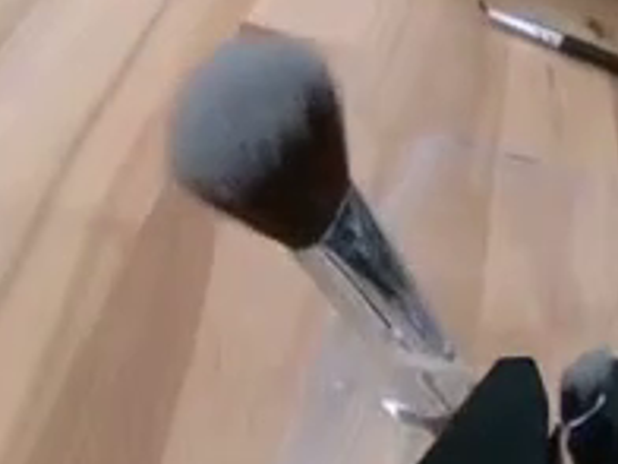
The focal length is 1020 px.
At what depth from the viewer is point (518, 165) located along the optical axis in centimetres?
31.9

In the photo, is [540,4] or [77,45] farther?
[540,4]

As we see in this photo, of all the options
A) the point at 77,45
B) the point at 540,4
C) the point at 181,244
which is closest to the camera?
the point at 181,244

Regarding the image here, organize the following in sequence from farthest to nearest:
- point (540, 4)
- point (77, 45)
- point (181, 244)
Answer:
1. point (540, 4)
2. point (77, 45)
3. point (181, 244)

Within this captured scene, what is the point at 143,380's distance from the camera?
243 millimetres

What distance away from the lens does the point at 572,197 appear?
0.311 metres

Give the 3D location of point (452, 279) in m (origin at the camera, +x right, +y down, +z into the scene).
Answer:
(0.040, 0.013, 0.279)

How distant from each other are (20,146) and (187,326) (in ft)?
0.252

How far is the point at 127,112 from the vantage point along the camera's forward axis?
31.0 cm

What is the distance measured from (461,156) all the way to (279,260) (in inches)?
3.01

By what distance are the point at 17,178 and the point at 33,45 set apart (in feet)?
0.196

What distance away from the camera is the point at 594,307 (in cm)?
27.8

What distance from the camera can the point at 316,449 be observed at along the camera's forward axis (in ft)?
0.768

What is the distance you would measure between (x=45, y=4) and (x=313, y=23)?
0.086m

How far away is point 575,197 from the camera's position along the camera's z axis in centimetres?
31.1

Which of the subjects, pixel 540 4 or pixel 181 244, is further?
pixel 540 4

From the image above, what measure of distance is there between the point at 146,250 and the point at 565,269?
11.5 centimetres

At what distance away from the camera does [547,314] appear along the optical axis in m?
0.273

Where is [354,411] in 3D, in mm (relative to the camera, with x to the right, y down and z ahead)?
(12, 42, 243)

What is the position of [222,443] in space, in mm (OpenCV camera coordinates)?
(-18, 47, 233)

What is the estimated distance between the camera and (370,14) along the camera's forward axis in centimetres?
36.9

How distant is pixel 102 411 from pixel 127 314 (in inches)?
1.14
